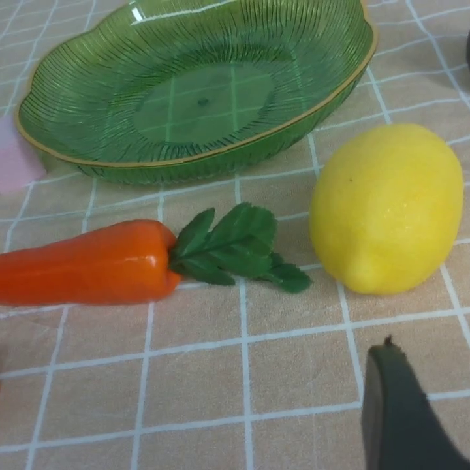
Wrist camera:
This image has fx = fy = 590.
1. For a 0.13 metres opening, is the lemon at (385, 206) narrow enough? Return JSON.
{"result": true}
